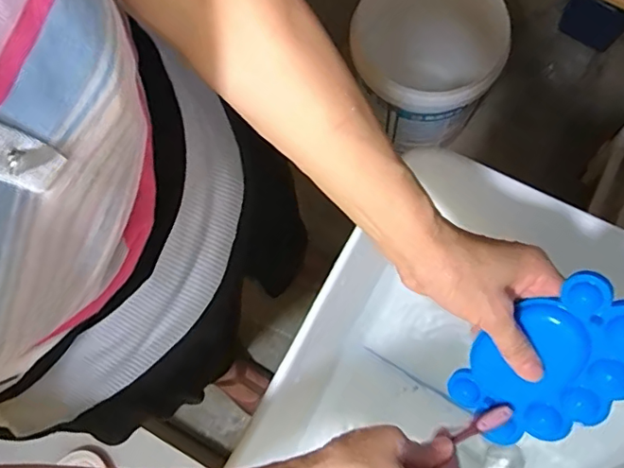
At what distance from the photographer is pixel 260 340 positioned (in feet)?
4.260

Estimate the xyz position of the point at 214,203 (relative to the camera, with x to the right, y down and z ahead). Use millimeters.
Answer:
(-70, -22, 401)

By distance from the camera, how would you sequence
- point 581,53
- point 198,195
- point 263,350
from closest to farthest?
point 198,195, point 263,350, point 581,53

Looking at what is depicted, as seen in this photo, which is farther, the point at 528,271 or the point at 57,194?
the point at 528,271

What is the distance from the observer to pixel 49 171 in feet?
0.789

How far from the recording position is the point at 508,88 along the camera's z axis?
1598mm

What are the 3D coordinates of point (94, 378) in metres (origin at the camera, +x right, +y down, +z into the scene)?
(-0.150, 0.100, 0.382)

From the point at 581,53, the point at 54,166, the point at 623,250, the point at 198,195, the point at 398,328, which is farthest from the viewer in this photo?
the point at 581,53

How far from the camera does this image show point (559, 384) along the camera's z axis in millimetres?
380

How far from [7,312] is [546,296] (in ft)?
1.045

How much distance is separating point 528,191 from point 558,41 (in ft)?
3.988

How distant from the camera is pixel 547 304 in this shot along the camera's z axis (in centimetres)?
36.9

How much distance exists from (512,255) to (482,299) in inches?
1.50

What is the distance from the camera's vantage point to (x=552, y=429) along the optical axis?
1.297 feet

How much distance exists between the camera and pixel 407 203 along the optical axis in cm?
35.3

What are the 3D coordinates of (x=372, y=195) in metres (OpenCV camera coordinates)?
(0.038, -0.025, 0.352)

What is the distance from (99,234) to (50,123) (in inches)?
2.73

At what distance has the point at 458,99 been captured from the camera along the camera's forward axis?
1136mm

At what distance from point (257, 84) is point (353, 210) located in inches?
4.01

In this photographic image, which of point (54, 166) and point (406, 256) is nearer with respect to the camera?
point (54, 166)

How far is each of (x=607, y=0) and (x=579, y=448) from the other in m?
1.138

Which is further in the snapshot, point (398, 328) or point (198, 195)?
point (398, 328)

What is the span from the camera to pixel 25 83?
0.712 feet
